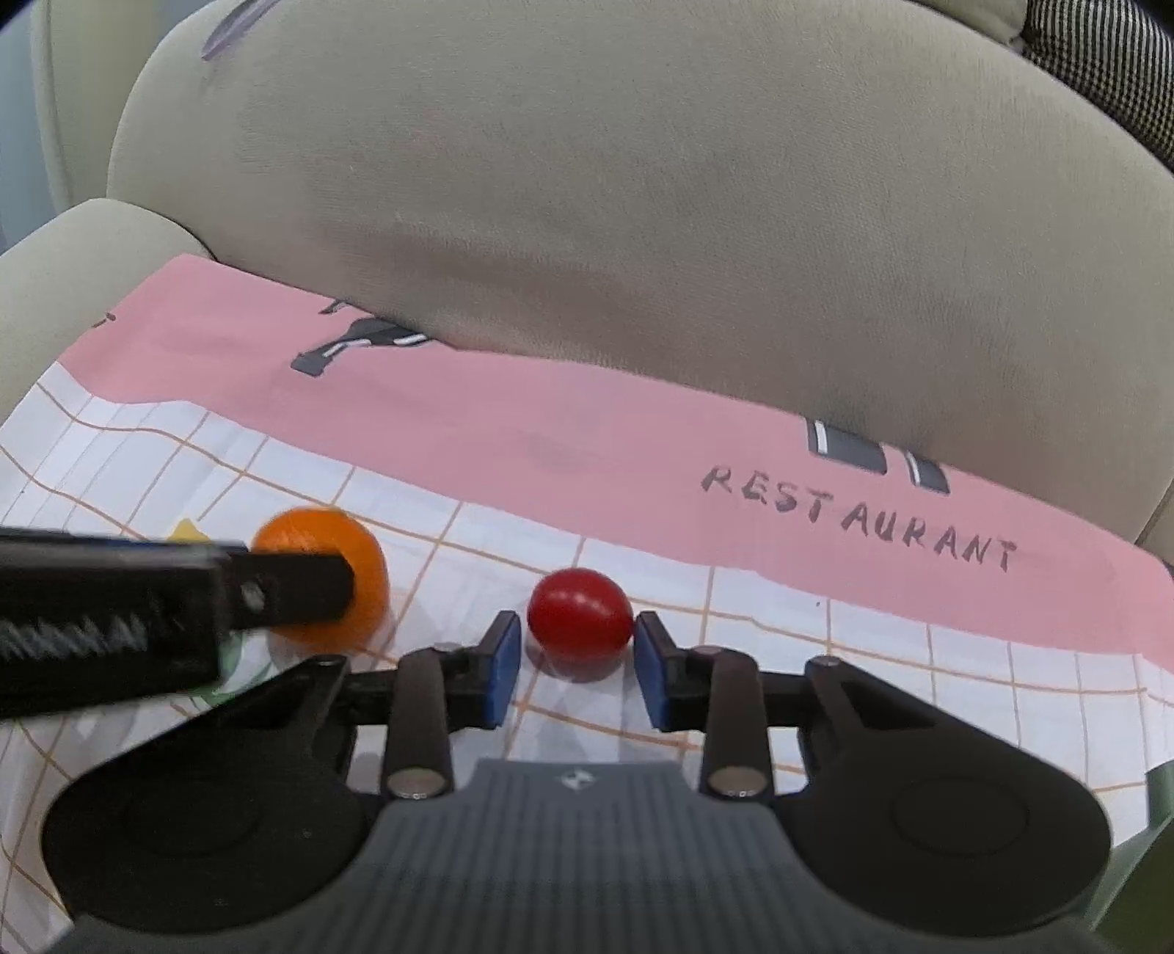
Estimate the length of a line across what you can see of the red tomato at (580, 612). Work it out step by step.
Actual span ≈ 2.5 cm
Edge pixels: (580, 568), (580, 660)
Span in the image = 660 - 568 = 92 px
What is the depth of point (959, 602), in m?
0.192
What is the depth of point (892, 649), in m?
0.176
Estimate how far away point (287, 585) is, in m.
0.099
